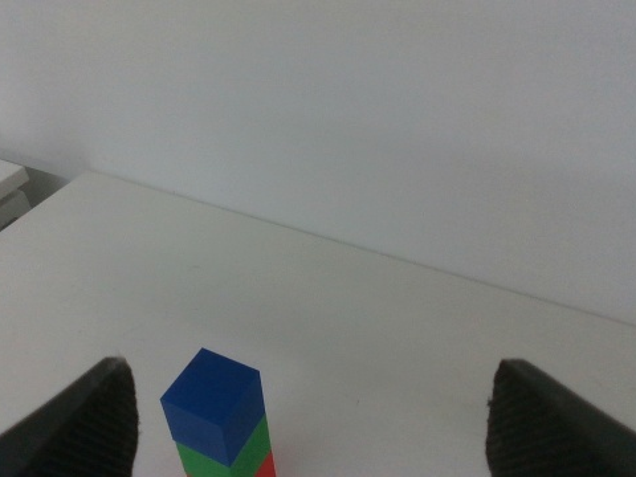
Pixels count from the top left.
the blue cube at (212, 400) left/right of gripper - left
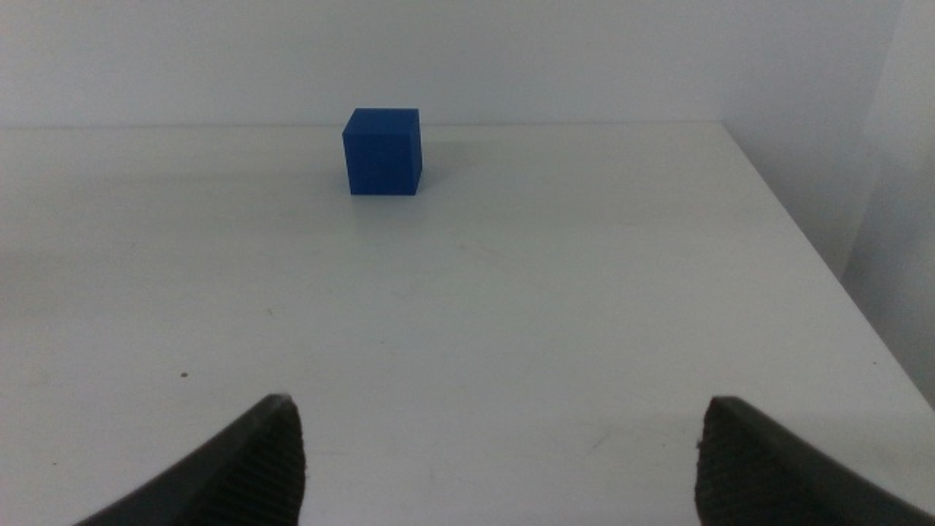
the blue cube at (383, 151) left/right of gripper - left
